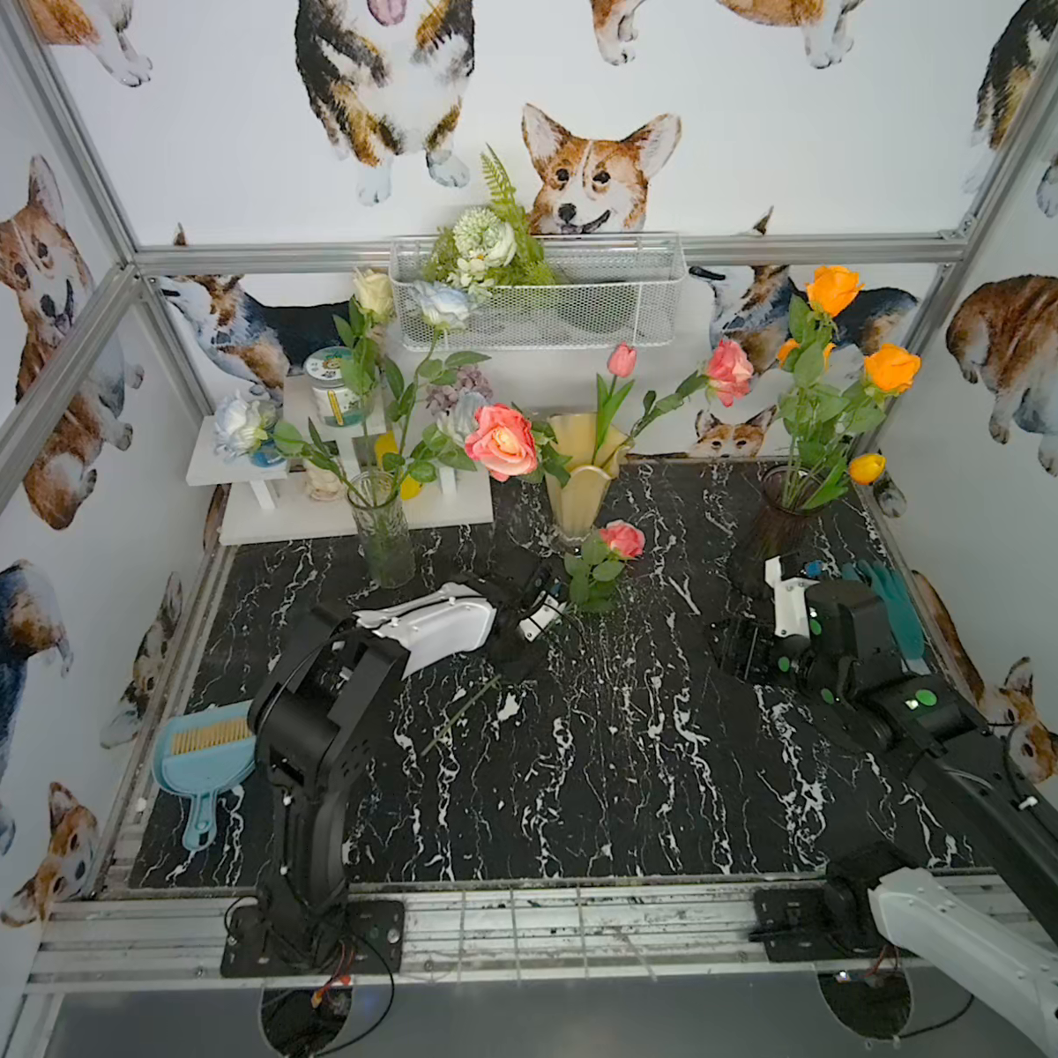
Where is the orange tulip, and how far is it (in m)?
(865, 470), 0.807 m
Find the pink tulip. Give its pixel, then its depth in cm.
(621, 361), 90.5 cm
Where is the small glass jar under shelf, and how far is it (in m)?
(317, 485), 1.174 m
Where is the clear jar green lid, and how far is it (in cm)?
(333, 400), 93.3 cm
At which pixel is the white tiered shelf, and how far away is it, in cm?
(336, 466), 91.6 cm
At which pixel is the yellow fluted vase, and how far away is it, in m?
(578, 504), 1.007 m
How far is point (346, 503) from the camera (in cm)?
93.4
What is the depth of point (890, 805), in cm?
84.7
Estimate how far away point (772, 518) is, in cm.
92.7
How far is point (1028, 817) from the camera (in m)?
0.474
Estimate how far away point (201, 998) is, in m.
0.734
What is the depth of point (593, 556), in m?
1.087
